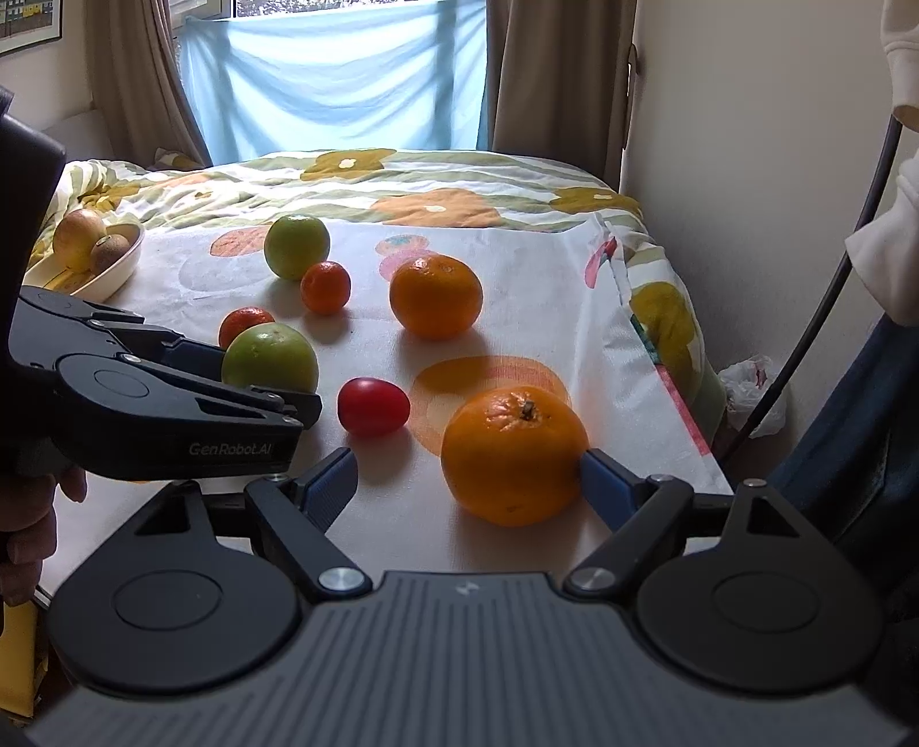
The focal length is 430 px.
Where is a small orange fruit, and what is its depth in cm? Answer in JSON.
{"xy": [323, 286], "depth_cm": 27.2}
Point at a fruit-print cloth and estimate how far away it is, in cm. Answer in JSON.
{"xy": [563, 335], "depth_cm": 27.5}
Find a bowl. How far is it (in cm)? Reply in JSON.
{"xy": [122, 268], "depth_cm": 29.7}
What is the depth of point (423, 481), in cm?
18.8
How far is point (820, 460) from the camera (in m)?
0.178
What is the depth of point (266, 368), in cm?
18.9
